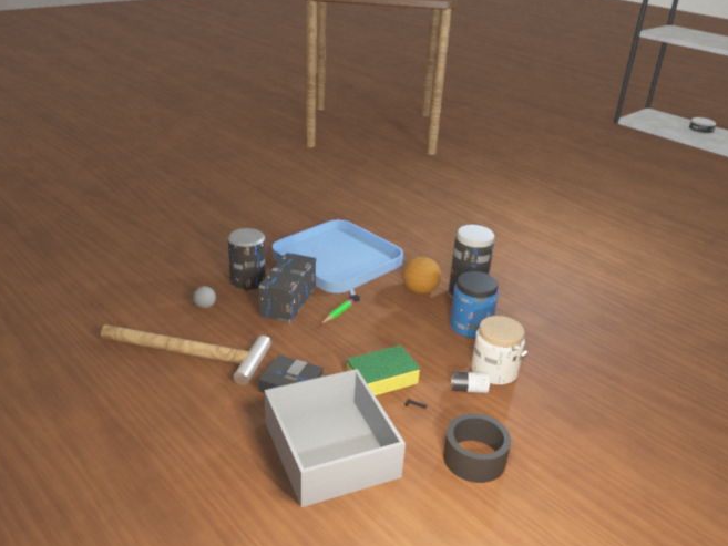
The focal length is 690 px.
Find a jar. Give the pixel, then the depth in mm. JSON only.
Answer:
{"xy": [471, 253], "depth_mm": 1361}

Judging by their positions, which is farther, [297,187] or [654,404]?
[297,187]

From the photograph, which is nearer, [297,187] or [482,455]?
[482,455]

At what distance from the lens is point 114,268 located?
148.5 centimetres

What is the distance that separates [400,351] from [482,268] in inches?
10.90

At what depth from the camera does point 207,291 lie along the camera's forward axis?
1.352 m

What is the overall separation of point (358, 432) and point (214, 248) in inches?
26.19

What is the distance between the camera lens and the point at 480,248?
1.358m

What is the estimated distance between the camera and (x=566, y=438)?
1107 mm

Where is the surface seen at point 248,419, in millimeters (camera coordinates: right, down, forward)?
(-183, 233, 1110)

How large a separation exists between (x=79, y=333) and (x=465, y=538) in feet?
2.576

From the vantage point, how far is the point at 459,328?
1.325 metres

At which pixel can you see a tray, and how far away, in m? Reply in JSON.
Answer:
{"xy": [341, 254], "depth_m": 1.583}

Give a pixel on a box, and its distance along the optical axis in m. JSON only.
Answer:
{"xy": [287, 287], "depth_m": 1.318}

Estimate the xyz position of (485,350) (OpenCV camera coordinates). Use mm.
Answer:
(209, 133, 1183)

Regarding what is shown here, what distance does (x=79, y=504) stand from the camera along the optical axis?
37.49 inches

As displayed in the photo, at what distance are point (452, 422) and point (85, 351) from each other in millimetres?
659

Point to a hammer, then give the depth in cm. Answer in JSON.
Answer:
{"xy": [195, 349], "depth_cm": 122.6}

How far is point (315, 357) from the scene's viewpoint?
4.121ft

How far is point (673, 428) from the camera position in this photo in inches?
44.82

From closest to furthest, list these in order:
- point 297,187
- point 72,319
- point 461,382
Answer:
point 461,382, point 72,319, point 297,187
